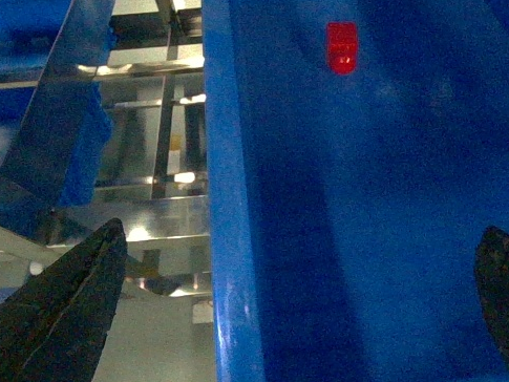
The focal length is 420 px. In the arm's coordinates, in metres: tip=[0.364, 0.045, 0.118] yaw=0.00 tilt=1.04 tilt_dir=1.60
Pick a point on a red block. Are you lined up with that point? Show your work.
Red block: at (341, 48)
Spot straight below the gripper: (288, 328)
Offset right in the picture ≈ 0.060 m
Offset up in the picture ≈ 0.280 m
Picture right, in the arm's axes = (cos(yaw), sin(yaw)) = (cos(0.00), sin(0.00)) = (1.000, 0.000)
Picture up, in the arm's axes = (-sin(yaw), cos(yaw)) = (0.000, 1.000)
Move = offset right × picture right + offset up × picture up = 0.060 × (1.000, 0.000) + 0.280 × (0.000, 1.000) = (0.060, 0.280) m
Target = tip + move = (0.364, 0.045) + (0.060, 0.280) = (0.424, 0.325) m
Length of the move = √(0.060² + 0.280²) = 0.286 m
Lined up (within 0.02 m)? 0.286 ≥ 0.02, so no
